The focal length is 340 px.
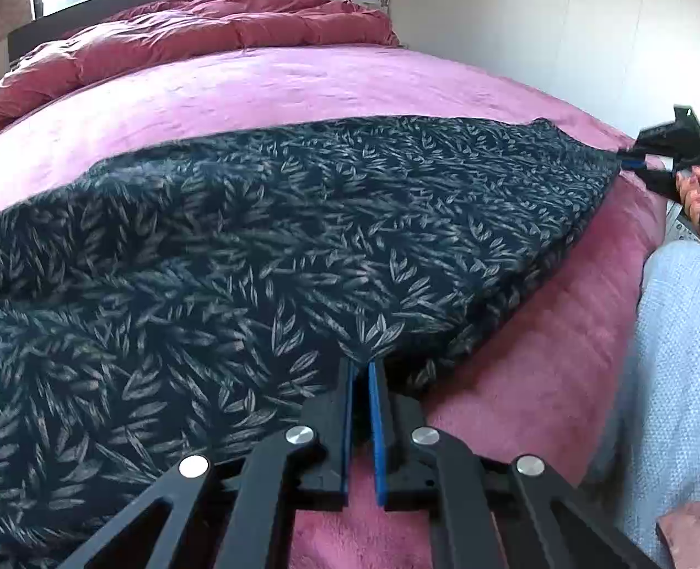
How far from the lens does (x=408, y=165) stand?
241 millimetres

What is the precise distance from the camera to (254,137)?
0.244m

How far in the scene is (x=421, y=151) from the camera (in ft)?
0.866

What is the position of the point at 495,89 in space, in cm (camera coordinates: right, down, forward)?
(32.9, -44.7, 63.1)

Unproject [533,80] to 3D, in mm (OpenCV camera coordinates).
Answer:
(955, -1073, 1357)

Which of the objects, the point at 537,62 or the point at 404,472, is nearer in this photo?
the point at 404,472

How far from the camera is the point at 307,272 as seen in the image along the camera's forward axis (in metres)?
0.154

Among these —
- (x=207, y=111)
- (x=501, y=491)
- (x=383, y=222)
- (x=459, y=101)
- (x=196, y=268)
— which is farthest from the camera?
(x=459, y=101)

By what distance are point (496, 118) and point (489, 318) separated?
1.364 ft

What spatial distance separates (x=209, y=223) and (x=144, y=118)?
29.0 centimetres

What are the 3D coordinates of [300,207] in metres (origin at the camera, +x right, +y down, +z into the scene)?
(-0.028, -0.043, 0.187)

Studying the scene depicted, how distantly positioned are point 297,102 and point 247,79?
19.6 centimetres

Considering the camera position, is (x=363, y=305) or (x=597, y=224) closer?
(x=363, y=305)

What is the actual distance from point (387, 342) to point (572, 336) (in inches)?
4.31

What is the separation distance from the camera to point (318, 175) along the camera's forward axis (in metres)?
0.212

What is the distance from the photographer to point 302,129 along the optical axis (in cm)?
26.7

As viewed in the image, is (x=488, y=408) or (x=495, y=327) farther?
(x=495, y=327)

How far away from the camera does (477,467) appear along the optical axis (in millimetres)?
64

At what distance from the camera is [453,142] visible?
28.8 cm

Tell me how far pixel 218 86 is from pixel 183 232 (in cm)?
40.7

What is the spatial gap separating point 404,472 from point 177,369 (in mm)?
92

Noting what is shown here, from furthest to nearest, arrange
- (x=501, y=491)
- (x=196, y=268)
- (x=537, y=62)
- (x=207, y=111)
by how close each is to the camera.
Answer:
(x=537, y=62), (x=207, y=111), (x=196, y=268), (x=501, y=491)

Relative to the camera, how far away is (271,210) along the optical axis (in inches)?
7.18
